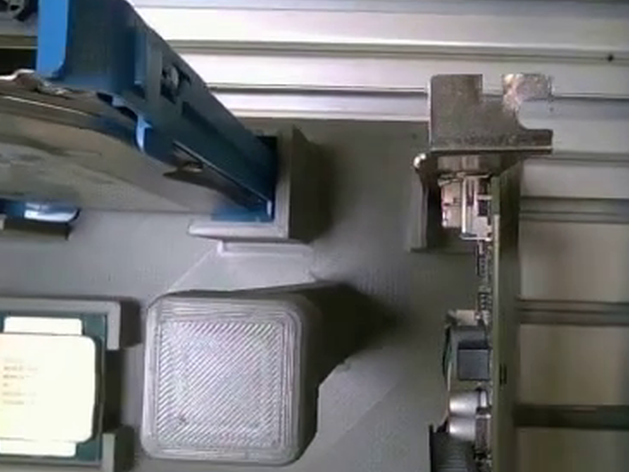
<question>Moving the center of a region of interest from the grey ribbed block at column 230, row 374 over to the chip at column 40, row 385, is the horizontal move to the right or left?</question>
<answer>left</answer>
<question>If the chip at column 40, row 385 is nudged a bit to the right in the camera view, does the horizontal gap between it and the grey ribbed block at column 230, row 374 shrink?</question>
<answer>yes</answer>
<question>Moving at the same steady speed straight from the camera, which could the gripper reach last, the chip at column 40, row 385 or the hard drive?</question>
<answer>the chip</answer>
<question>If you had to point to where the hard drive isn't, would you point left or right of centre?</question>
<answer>right</answer>
